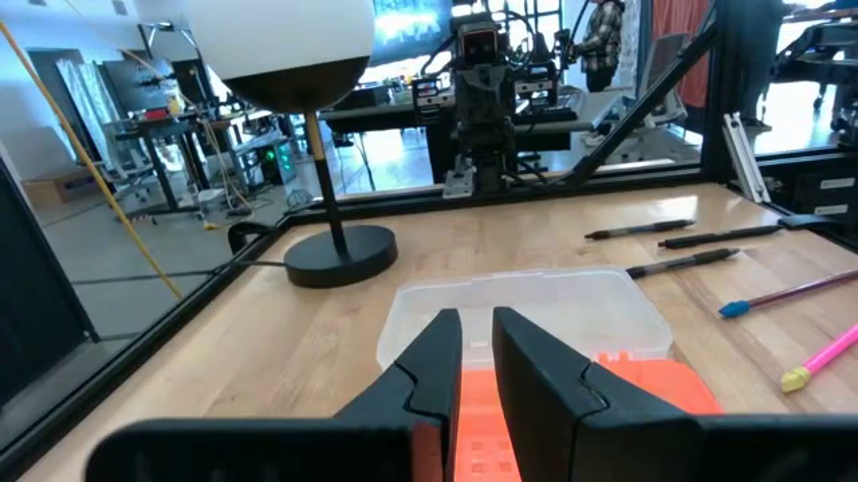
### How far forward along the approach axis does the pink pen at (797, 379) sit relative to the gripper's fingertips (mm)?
148

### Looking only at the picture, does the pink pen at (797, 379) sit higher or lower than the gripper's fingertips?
lower

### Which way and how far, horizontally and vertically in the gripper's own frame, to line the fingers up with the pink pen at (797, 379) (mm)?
right 237 and down 130

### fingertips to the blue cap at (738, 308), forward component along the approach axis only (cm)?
23.4

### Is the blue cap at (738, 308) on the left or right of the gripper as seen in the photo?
right

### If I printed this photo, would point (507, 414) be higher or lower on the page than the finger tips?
lower

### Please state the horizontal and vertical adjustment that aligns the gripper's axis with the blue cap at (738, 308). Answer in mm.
right 252 and down 122

